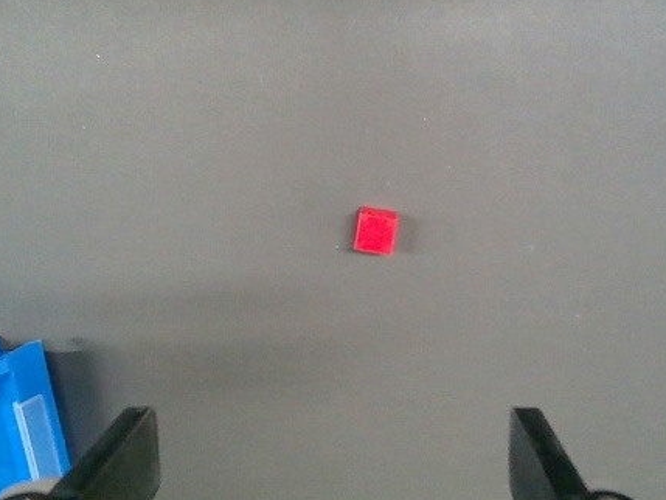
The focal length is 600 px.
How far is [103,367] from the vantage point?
653mm

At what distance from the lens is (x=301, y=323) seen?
0.626 m

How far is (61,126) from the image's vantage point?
1.944ft

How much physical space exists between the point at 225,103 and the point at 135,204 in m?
0.137

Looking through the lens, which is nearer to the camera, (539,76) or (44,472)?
(539,76)

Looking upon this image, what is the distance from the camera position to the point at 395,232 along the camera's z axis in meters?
0.570

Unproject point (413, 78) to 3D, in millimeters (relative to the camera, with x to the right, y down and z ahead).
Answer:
(77, -163, 559)

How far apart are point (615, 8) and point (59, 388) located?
67.9 centimetres

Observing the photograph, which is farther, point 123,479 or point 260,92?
point 260,92

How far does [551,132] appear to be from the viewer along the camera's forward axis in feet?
1.844

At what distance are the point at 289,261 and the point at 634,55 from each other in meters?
0.386

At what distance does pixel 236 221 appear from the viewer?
0.604 meters

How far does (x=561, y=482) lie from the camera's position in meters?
0.115

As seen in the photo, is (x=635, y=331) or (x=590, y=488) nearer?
(x=635, y=331)

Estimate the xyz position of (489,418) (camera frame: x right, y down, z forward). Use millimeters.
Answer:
(167, 178, 638)

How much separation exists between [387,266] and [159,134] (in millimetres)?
259

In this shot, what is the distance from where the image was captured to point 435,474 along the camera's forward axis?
0.658 metres

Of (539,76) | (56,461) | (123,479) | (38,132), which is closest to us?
(123,479)

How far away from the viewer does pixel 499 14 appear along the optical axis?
0.539 meters

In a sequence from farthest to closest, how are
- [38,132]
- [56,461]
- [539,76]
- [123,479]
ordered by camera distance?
1. [56,461]
2. [38,132]
3. [539,76]
4. [123,479]

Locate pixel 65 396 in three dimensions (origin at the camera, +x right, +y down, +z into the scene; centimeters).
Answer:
(-28.6, 15.7, 66.4)

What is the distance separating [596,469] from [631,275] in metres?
0.218

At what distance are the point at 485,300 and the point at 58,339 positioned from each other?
1.466ft
